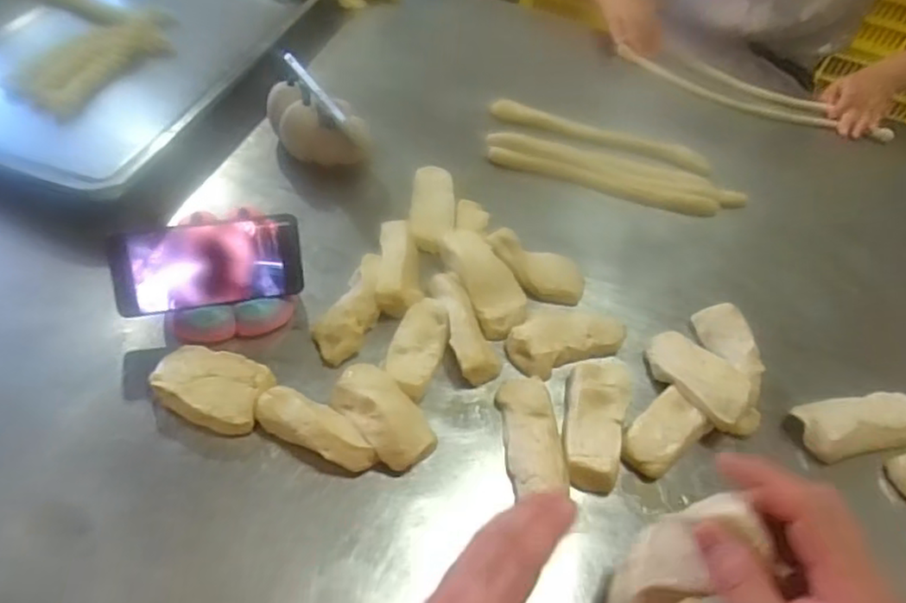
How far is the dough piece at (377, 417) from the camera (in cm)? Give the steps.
Edges: (343, 370), (422, 460)
Actual span ~ 10.1 cm
Span in the image = sqrt((422 - 343)**2 + (460 - 370)**2) = 120 px
Focal length ~ 660 px
Depth = focal length * actual span / span in the image = 660 * 10.1 / 120 = 55.5 cm
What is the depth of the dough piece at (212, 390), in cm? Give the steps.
Edges: (148, 378), (254, 425)
Actual span ~ 10.1 cm
Span in the image = sqrt((254 - 148)**2 + (425 - 378)**2) = 116 px
Depth = focal length * actual span / span in the image = 660 * 10.1 / 116 = 57.5 cm
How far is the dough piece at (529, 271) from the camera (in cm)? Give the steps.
Edges: (485, 240), (584, 288)
Actual span ~ 12.0 cm
Span in the image = sqrt((584 - 485)**2 + (288 - 240)**2) = 110 px
Depth = focal length * actual span / span in the image = 660 * 12.0 / 110 = 72.0 cm
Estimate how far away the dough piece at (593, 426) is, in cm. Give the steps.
Edges: (601, 359), (591, 493)
Actual span ~ 12.2 cm
Span in the image = sqrt((601 - 591)**2 + (493 - 359)**2) = 134 px
Depth = focal length * actual span / span in the image = 660 * 12.2 / 134 = 60.1 cm
